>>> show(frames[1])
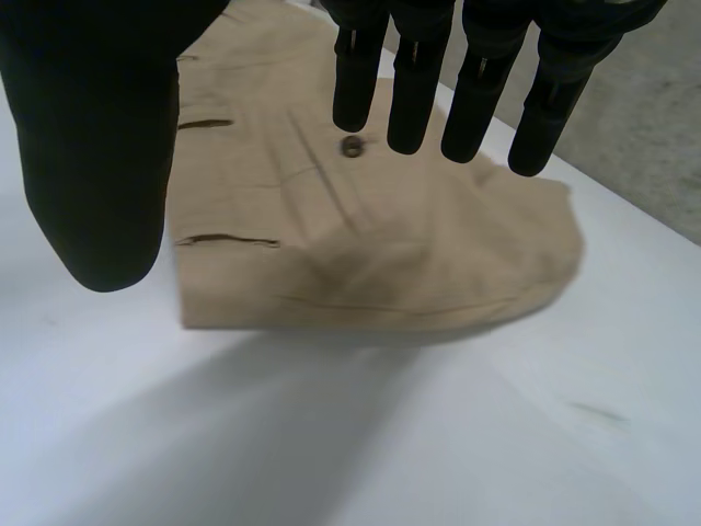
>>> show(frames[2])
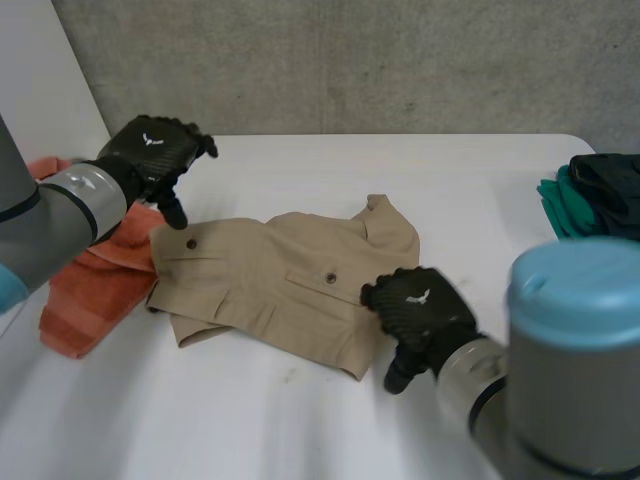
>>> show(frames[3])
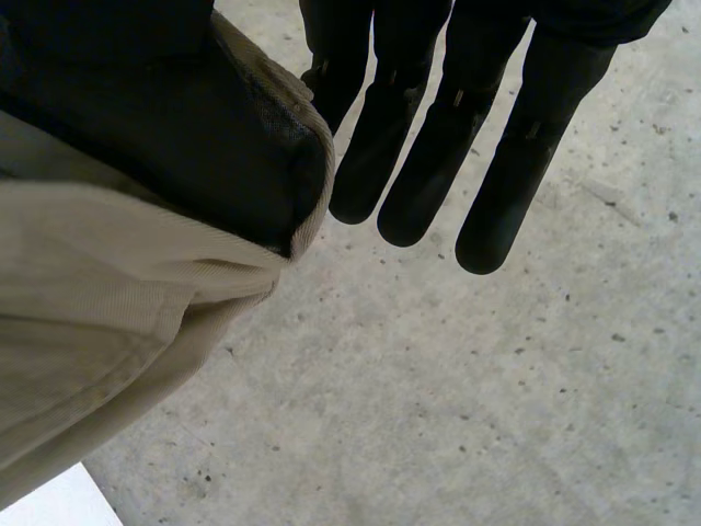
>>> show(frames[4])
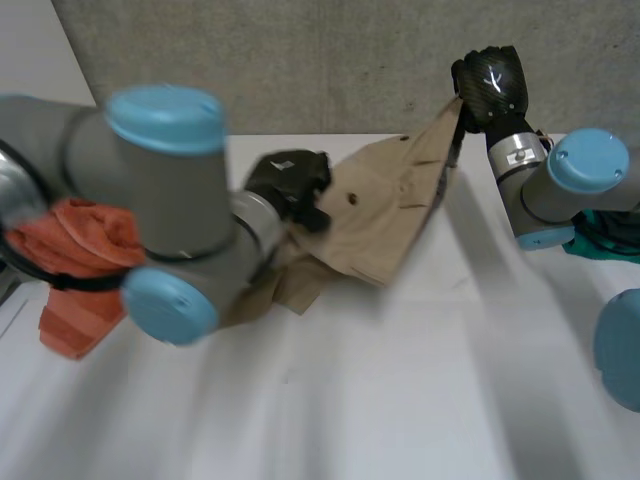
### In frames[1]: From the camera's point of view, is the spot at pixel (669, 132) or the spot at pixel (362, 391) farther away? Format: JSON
{"value": "spot at pixel (669, 132)"}

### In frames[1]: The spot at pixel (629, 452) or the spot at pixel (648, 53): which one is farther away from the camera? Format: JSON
{"value": "spot at pixel (648, 53)"}

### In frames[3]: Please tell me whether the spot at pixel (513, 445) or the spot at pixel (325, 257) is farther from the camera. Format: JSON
{"value": "spot at pixel (325, 257)"}

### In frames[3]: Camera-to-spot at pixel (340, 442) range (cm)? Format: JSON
{"value_cm": 39.8}

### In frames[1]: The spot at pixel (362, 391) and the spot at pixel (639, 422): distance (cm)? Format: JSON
{"value_cm": 18.6}

